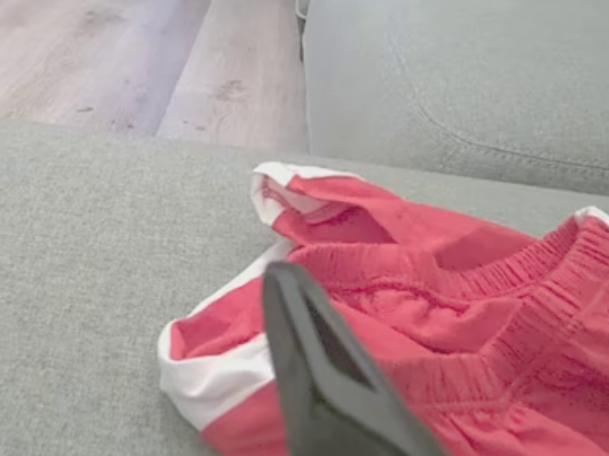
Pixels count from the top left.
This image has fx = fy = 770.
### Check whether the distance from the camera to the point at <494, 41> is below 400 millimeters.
no

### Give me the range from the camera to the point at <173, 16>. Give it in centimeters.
about 205 centimeters

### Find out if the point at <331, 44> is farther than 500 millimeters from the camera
yes

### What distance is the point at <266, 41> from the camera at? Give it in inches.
about 78 inches

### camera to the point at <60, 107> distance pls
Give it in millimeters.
about 1381 millimeters

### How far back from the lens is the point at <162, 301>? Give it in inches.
about 11 inches

